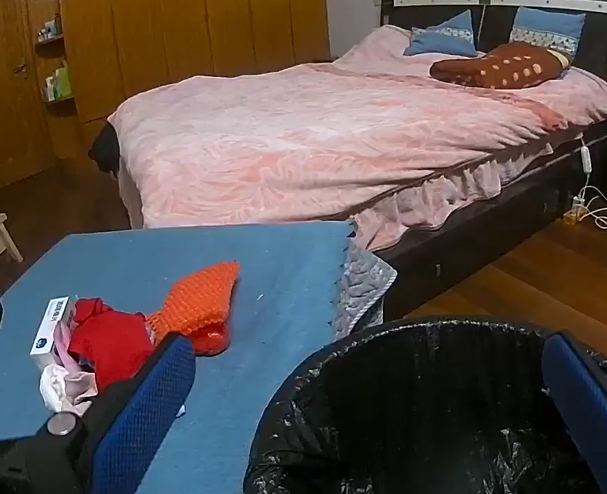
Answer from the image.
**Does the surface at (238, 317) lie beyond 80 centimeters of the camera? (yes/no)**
no

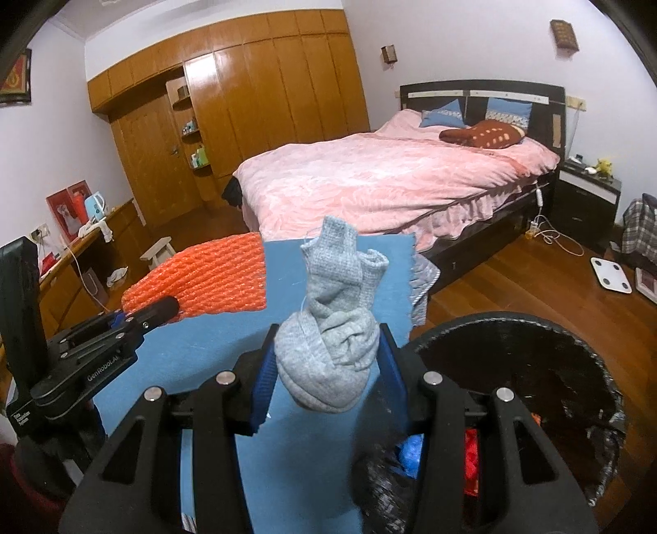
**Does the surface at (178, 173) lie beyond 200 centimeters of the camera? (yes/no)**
yes

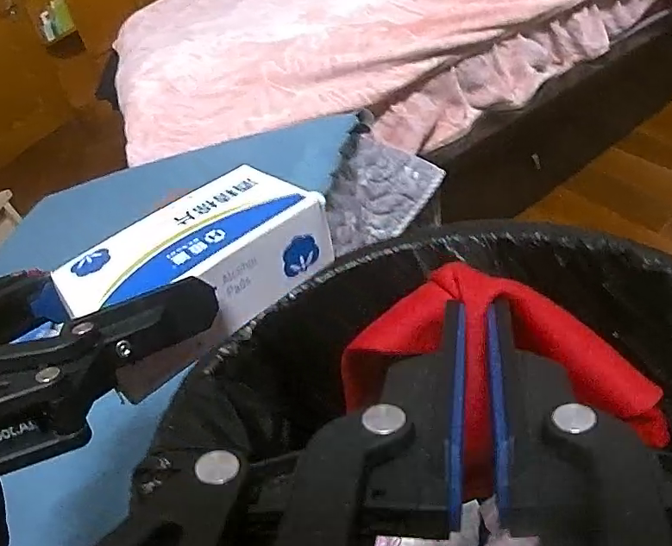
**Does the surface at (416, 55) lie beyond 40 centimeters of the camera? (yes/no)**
yes

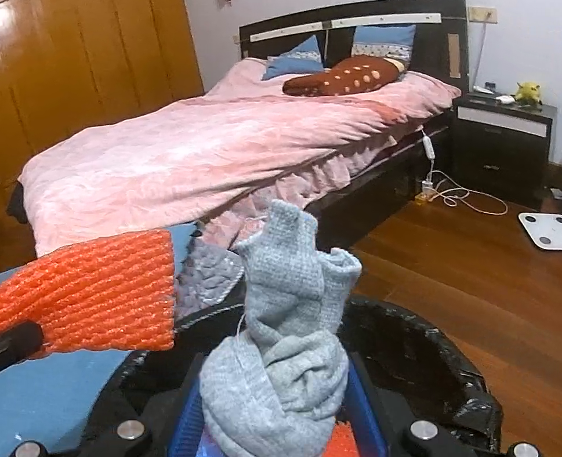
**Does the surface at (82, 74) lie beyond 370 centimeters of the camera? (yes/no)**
no

